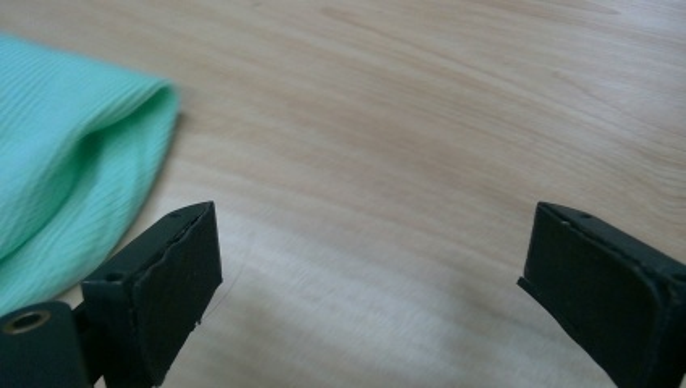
Q: depth of point (285, 63)
[centimetres] Answer in JSON.
A: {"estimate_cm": 16.3}
Q: Camera-to-point (541, 46) range (centimetres)? Answer in JSON.
A: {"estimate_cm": 16.8}
Q: Distance to point (450, 49) exceeds distance to point (664, 188) by how much (centimetres)? Answer in JSON.
A: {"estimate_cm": 3.3}
